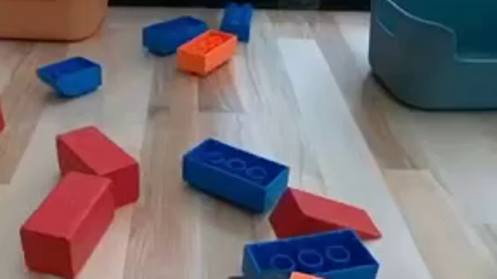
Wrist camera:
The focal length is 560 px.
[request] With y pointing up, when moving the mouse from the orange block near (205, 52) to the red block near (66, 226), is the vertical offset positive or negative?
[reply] negative
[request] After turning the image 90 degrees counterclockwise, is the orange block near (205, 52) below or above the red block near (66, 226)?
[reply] above
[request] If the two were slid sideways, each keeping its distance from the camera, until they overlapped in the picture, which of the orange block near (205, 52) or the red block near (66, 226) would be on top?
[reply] the red block
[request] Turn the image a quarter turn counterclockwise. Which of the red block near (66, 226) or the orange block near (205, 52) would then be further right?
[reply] the red block
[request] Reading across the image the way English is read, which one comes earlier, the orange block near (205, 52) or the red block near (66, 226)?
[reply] the red block
